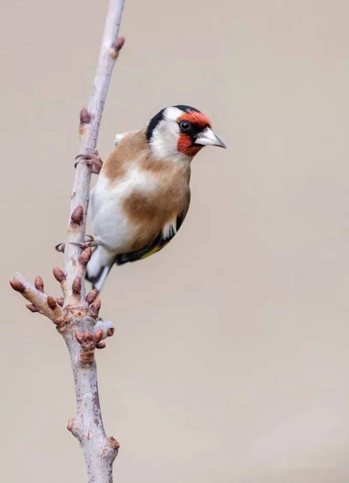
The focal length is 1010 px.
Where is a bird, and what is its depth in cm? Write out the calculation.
Pixel: (145, 188)
Endpoints: (92, 285), (191, 108)
Apparent size = sqrt((191 - 92)^2 + (285 - 108)^2) = 203 px
Actual size: about 8.1 cm
Depth = focal length * actual size / apparent size = 1010 * 8.1 / 203 = 40.3 cm
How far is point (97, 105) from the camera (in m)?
0.337
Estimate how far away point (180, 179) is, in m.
0.403
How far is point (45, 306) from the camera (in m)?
0.315
